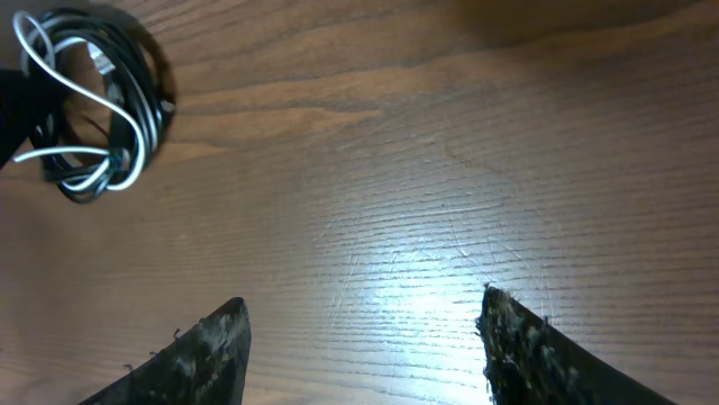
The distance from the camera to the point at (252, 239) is 24.1 centimetres.
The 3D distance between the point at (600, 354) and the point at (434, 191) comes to 11.9 centimetres.
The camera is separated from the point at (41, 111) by 25.2 centimetres.
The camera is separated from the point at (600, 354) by 18.5 centimetres.
